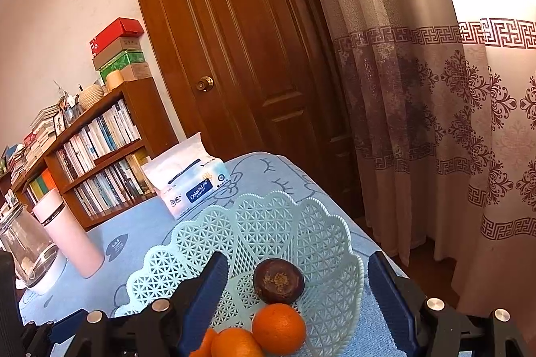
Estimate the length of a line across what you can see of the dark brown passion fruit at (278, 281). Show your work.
Real size ≈ 4.2 cm
Edge pixels: (252, 280), (304, 282)
Apparent size = √((304 - 252)² + (282 - 280)²) = 52 px
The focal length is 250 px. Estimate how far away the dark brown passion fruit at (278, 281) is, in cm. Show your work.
Distance from the camera = focal length × real size / apparent size = 250 × 4.2 / 52 = 20.2 cm
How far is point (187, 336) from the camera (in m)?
0.07
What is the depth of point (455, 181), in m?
0.68
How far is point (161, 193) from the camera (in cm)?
37.1
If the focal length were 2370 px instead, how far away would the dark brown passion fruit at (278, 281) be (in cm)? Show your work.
Distance from the camera = focal length × real size / apparent size = 2370 × 4.2 / 52 = 191.4 cm
